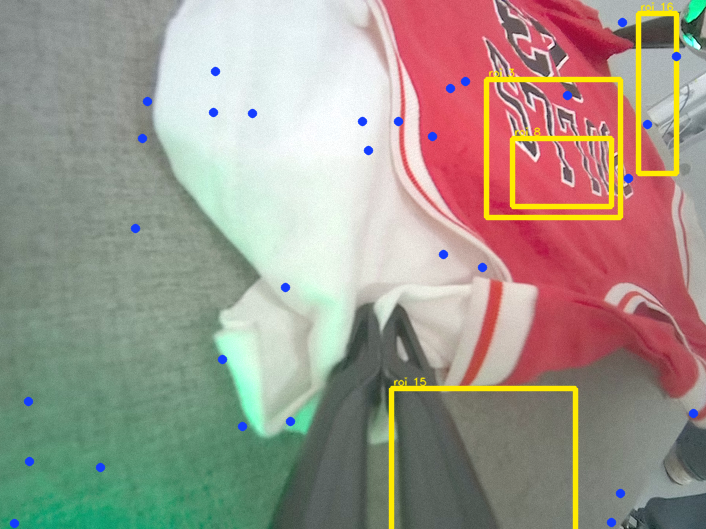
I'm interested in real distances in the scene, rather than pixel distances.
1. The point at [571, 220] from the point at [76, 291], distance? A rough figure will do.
8 inches
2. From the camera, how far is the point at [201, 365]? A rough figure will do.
3 inches
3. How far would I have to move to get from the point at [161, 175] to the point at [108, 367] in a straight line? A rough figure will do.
2 inches
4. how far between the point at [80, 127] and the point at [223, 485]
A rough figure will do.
4 inches
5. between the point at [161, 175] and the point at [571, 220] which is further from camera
The point at [571, 220]
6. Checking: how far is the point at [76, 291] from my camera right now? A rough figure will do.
3 inches
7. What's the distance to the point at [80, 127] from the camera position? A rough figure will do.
4 inches
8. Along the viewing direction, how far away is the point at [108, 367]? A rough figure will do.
3 inches
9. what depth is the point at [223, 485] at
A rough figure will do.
3 inches
